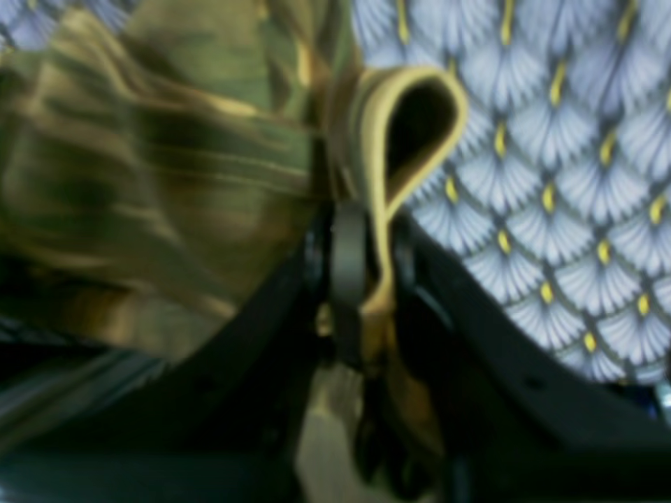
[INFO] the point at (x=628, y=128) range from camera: 13.3 cm
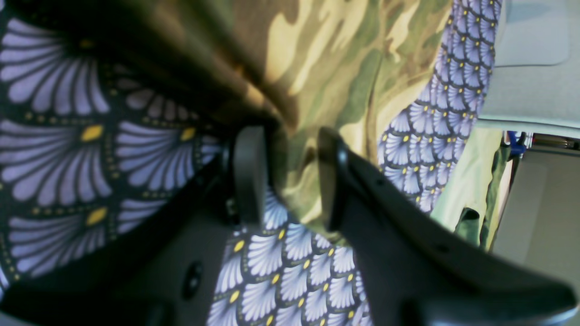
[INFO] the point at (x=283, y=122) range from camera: 10.9 cm
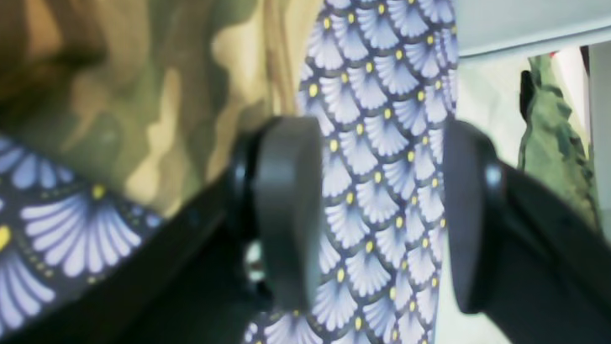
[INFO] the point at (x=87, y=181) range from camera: 14.5 cm
